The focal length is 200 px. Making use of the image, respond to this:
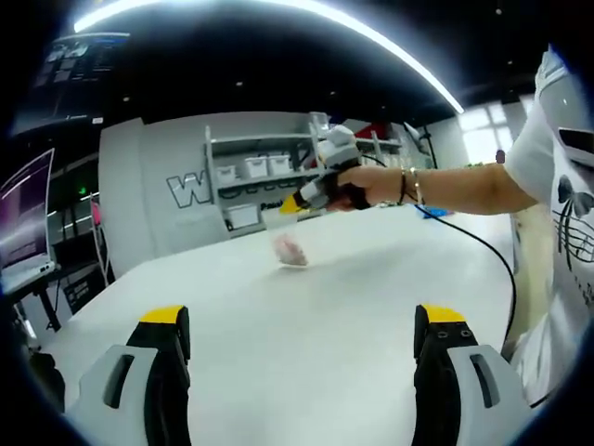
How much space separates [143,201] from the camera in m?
1.948

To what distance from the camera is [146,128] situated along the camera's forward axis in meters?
2.041

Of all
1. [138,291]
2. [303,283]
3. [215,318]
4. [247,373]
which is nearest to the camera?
[247,373]

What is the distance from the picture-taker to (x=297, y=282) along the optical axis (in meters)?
0.324

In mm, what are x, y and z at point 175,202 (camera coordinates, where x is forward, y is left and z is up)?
(2347, 1741, 291)

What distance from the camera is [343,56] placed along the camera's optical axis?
6.625 ft

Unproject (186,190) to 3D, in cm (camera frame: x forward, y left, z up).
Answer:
(244.2, 162.9, 46.8)

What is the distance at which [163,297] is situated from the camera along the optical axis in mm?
325

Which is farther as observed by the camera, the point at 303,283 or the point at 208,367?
the point at 303,283

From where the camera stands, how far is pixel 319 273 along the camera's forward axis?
13.67 inches

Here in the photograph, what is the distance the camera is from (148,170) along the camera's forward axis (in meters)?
2.115

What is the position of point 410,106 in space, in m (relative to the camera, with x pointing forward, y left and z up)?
(3.540, -2.624, 2.771)

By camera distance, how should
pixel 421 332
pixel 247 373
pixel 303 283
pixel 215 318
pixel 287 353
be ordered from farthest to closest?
pixel 303 283
pixel 215 318
pixel 287 353
pixel 247 373
pixel 421 332

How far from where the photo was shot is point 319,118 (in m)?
2.902

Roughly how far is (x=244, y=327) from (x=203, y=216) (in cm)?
133.0

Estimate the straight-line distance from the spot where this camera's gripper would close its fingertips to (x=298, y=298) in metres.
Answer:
0.151

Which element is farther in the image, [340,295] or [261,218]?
[261,218]

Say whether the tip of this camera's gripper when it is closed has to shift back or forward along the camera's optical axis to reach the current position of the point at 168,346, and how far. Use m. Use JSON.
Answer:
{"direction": "back", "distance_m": 0.068}

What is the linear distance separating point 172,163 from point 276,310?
2.938m

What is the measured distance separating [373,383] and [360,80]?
3.757 metres

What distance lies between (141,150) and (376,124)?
16.487ft

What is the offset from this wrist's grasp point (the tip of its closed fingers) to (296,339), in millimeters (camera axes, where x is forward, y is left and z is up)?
(49, 1, -67)

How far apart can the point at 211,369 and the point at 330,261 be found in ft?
1.024

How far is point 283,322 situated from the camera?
208mm

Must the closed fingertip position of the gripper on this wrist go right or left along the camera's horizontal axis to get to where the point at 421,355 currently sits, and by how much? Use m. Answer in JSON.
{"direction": "right", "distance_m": 0.056}

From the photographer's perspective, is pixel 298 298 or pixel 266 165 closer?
pixel 298 298

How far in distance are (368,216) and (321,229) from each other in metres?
0.265
